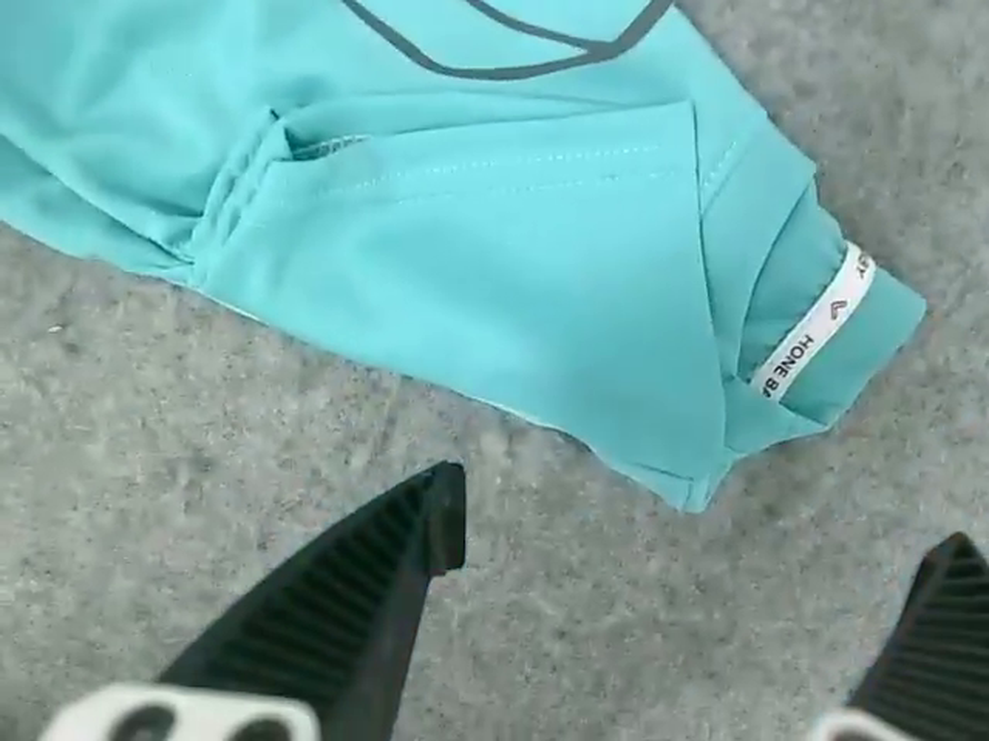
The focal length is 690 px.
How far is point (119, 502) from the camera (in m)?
0.203
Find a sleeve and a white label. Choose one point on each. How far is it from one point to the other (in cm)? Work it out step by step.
Sleeve: pixel (512, 263), depth ~ 18.6 cm
White label: pixel (812, 324), depth ~ 19.3 cm
Difference in the image plane ~ 8.4 cm
Depth difference = 19.3 - 18.6 = 0.7 cm
Total distance = sqrt(difference in the image plane**2 + depth difference**2) = sqrt(8.4**2 + 0.7**2) = 8.4 cm
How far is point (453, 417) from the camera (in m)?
0.210
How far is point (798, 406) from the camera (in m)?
0.203
